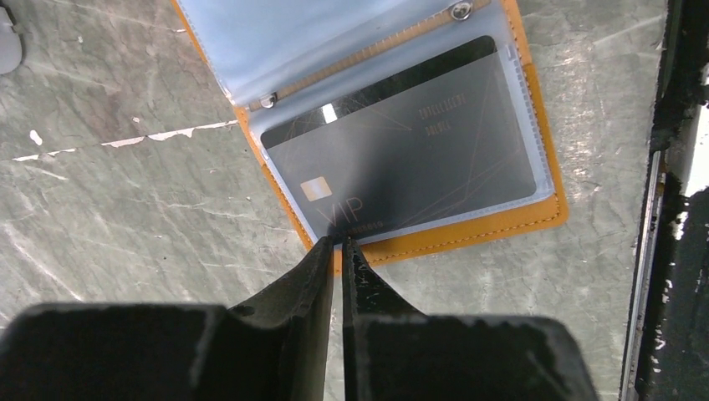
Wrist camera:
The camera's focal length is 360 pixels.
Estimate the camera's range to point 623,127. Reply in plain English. Point 623,127 is at a depth of 4.6 inches.
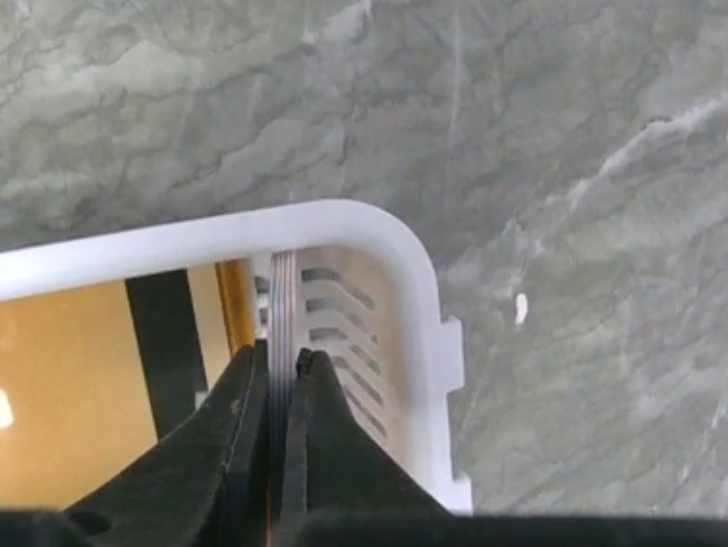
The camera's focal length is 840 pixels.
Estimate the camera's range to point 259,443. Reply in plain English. Point 259,443 is at a depth of 4.0 inches.
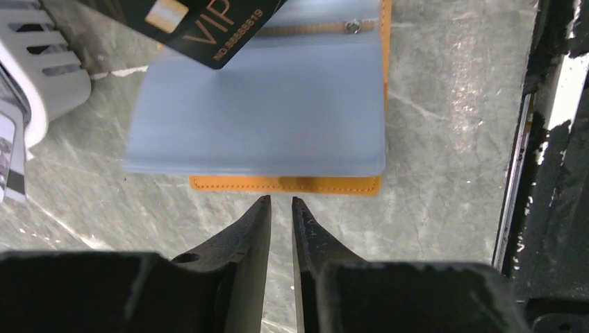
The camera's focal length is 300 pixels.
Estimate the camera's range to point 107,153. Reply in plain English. Point 107,153 is at a depth of 7.0 inches.
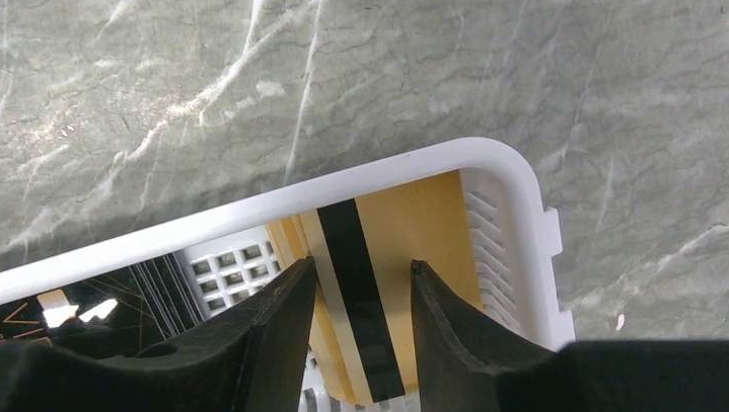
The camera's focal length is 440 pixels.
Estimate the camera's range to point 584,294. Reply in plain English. Point 584,294 is at a depth of 7.2 inches.
